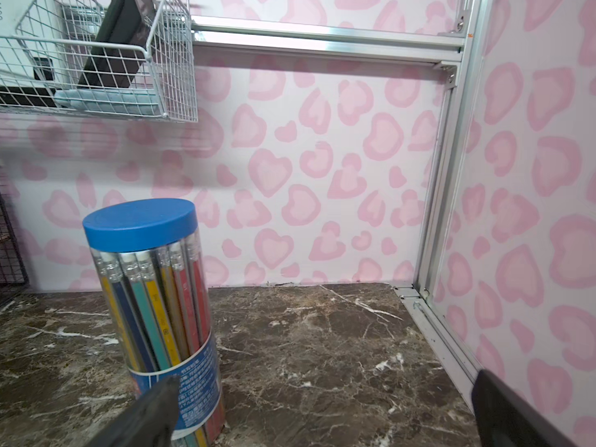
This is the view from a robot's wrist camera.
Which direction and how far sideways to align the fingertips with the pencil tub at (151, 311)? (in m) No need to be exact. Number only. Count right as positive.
-0.11
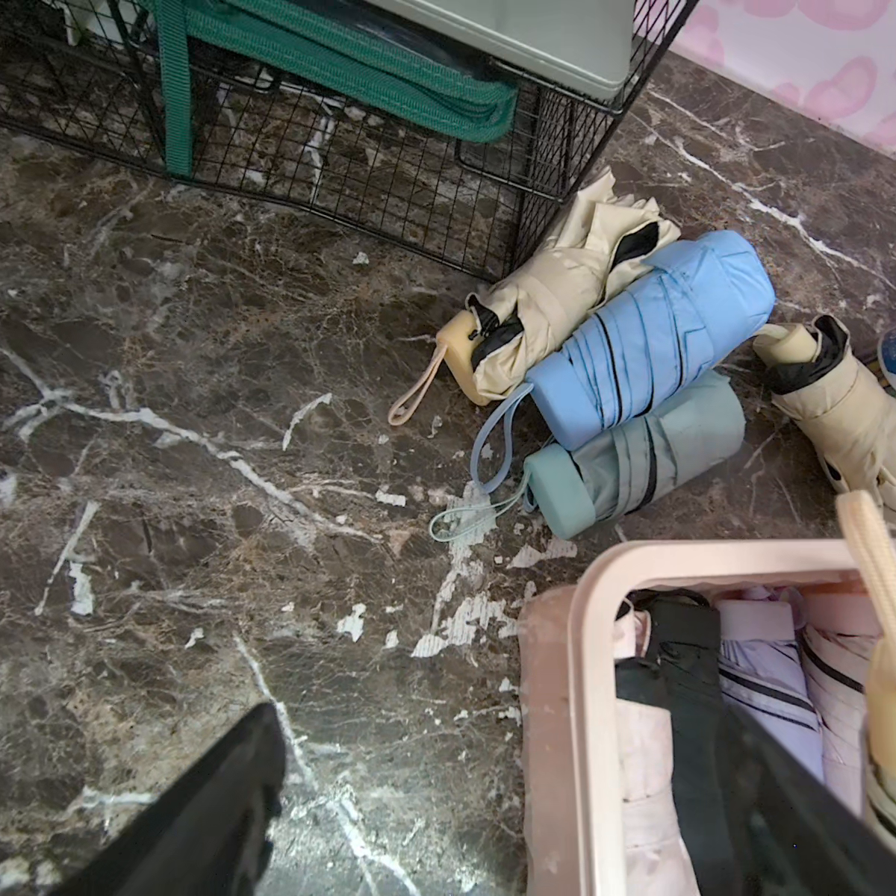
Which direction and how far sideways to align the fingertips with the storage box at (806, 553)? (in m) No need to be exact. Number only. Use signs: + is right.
0.13
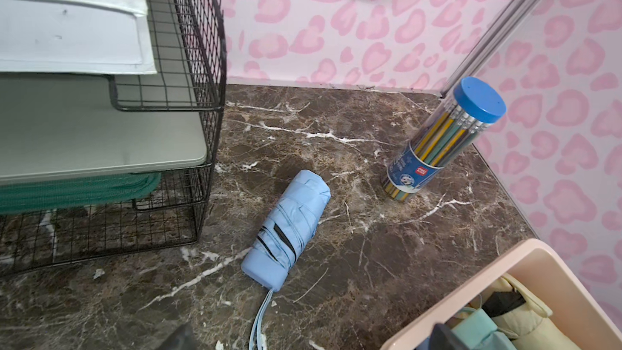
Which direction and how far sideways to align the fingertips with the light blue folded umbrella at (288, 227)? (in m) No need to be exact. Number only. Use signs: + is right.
-0.03
